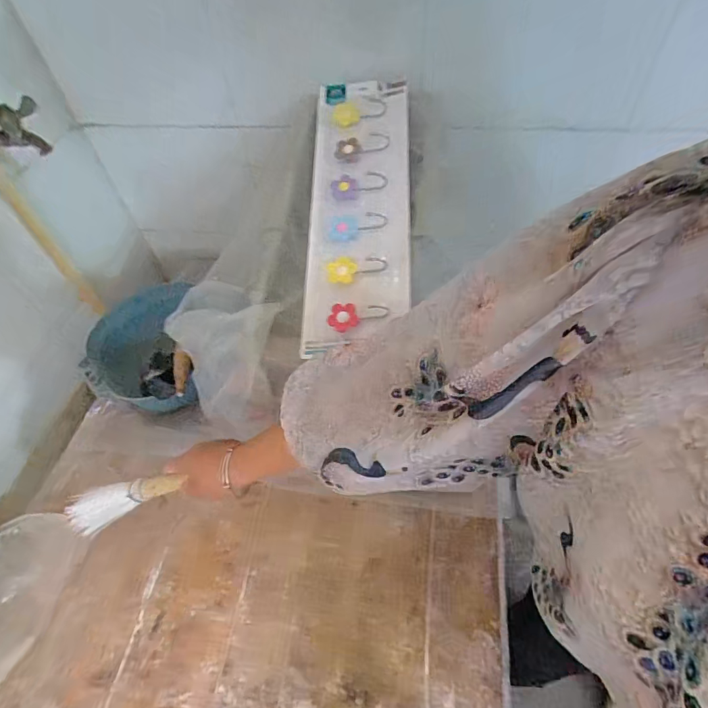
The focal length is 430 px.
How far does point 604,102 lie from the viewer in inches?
27.10

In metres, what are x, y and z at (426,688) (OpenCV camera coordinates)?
(0.089, 0.408, 0.526)

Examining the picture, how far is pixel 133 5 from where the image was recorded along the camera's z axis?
2.538ft

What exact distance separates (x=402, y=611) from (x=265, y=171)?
0.850 m

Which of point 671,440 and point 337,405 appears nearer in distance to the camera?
point 671,440

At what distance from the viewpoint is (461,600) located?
1.924 ft

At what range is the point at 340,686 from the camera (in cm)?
53.6

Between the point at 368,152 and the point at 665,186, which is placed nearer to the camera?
the point at 665,186

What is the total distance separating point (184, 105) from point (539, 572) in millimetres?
1096

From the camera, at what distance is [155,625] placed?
58.8 centimetres

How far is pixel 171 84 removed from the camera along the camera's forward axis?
923 mm

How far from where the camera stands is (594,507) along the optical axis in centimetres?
27.2

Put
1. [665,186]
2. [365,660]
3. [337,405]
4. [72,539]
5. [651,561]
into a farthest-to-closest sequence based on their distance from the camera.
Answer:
[72,539], [365,660], [337,405], [651,561], [665,186]

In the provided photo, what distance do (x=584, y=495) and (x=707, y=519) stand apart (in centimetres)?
9.6

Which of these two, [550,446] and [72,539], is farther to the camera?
[72,539]

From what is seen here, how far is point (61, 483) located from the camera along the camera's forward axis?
2.432 ft

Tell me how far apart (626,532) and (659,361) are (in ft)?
0.348

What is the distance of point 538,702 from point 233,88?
1.671 meters

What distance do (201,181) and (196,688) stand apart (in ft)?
3.070

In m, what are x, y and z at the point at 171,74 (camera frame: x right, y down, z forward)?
(-0.373, -0.570, 0.879)

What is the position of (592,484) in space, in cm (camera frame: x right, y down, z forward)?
(15.1, 8.3, 27.3)

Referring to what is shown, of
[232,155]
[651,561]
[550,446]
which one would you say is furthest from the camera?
[232,155]

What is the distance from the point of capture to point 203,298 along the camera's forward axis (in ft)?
1.871
